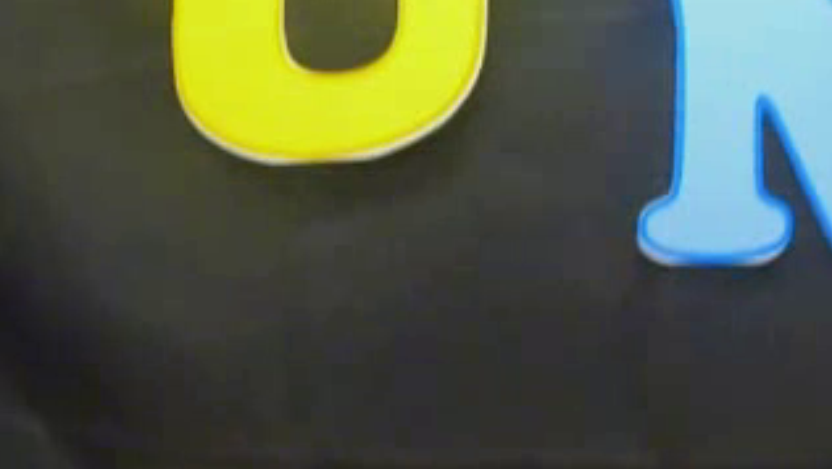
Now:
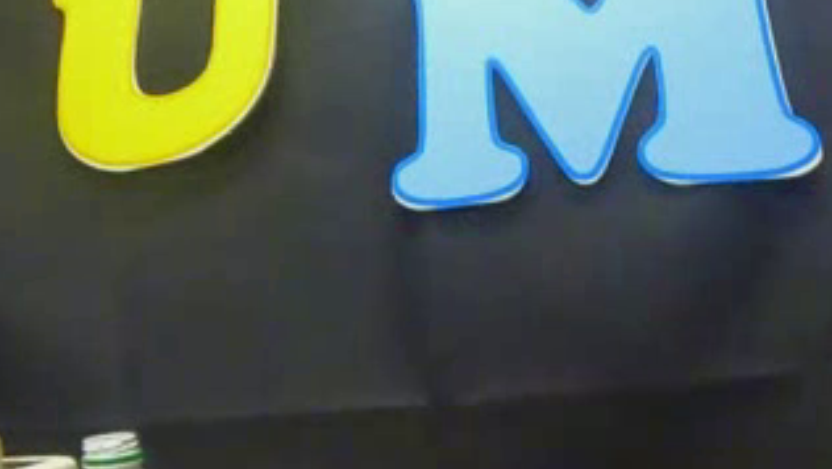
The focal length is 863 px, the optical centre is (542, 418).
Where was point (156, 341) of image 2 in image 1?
[329, 370]
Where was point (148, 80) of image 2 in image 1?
[306, 51]
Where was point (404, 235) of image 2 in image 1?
[639, 285]
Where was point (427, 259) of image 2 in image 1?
[663, 314]
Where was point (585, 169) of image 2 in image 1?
out of view
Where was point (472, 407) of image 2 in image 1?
[699, 468]
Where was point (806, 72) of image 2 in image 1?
out of view
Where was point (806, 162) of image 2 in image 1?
out of view
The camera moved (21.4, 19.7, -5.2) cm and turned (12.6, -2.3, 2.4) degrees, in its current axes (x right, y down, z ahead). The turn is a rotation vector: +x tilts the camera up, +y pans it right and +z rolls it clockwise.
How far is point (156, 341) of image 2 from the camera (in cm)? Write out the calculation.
In image 1: (329, 370)
Lens distortion: too large to triangulate
Estimated depth ≈ 74.1 cm
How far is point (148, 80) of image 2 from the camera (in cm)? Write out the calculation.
In image 1: (306, 51)
Lens distortion: too large to triangulate
Estimated depth ≈ 72.1 cm
